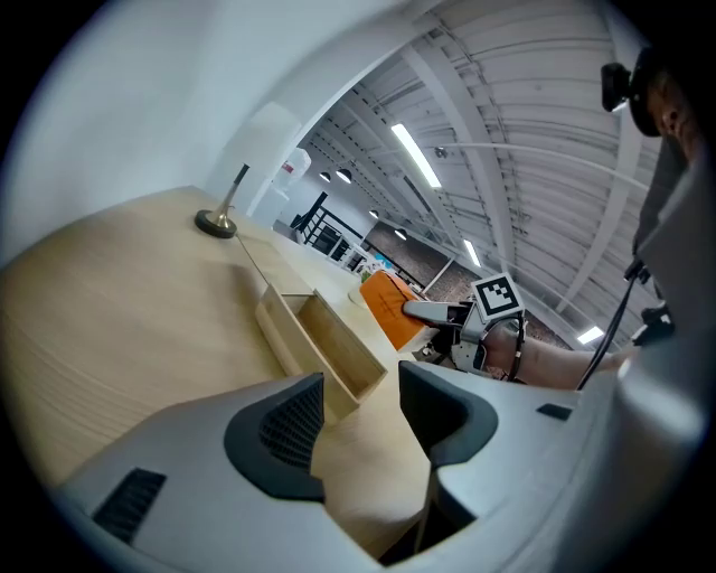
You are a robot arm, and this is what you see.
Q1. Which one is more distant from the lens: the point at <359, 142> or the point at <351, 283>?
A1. point at <359, 142>

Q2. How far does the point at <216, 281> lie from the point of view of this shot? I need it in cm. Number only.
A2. 27.1

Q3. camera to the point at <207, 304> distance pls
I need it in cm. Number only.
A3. 22.1

